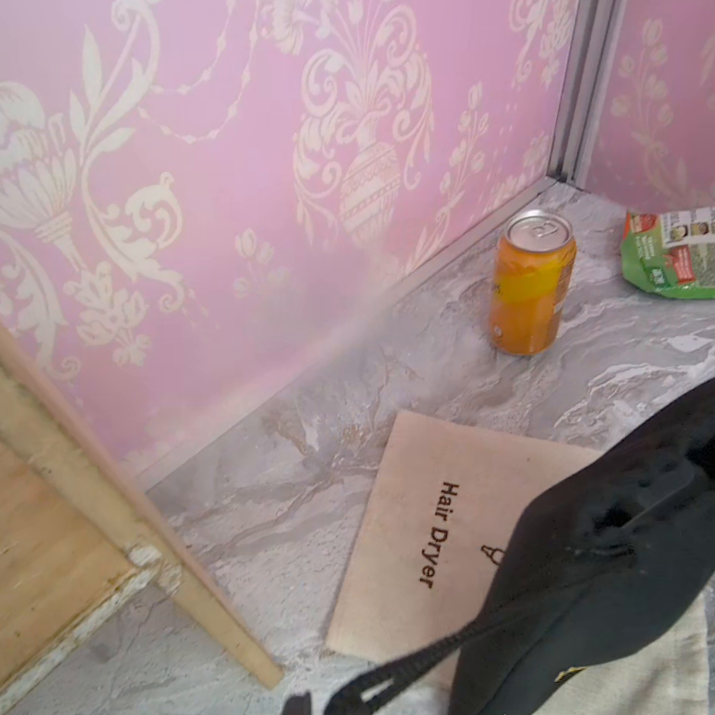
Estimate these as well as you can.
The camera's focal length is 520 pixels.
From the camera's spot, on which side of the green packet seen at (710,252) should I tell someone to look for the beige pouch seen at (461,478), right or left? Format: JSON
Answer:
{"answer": "left"}
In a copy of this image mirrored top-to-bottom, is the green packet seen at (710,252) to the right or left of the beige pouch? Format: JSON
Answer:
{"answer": "right"}
